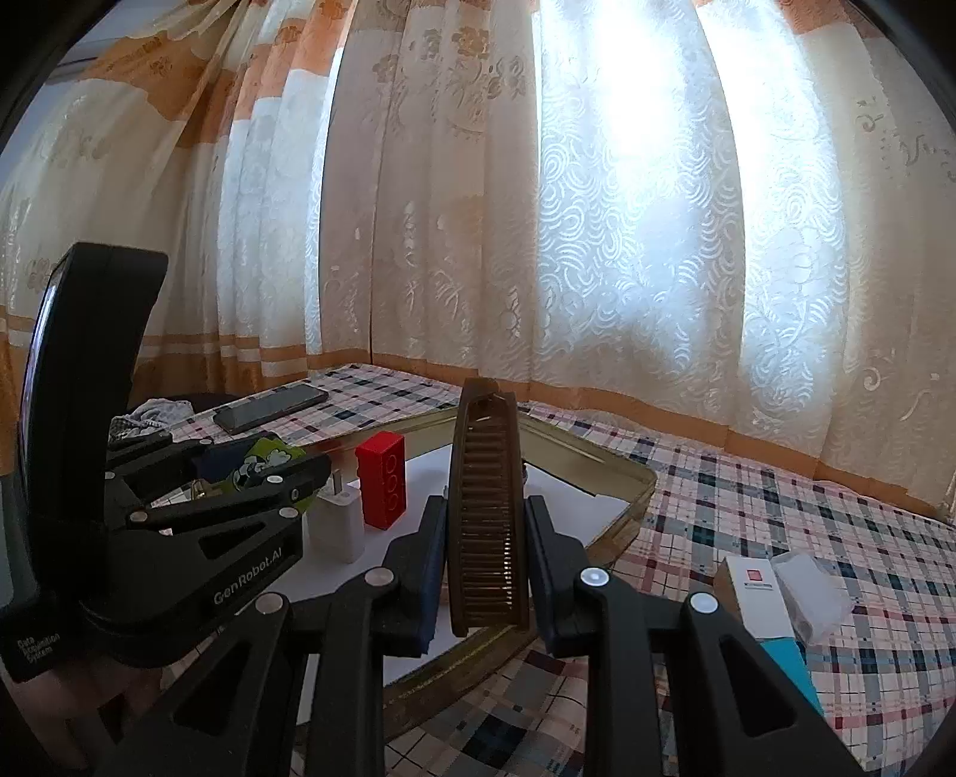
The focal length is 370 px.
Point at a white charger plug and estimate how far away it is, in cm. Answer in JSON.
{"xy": [341, 526], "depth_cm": 19.5}
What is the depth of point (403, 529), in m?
0.25
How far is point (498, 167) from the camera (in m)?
0.41
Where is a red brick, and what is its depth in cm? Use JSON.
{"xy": [383, 482], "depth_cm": 23.2}
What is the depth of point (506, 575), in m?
0.10
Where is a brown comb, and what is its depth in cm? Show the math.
Position in the image: (487, 514)
Edges: (447, 507), (523, 505)
Apparent size = √((523 − 447)² + (507 − 505)²) = 76 px
Real size ≈ 2.4 cm
Distance from the camera = focal length × real size ÷ apparent size = 370 × 2.4 ÷ 76 = 11.7 cm
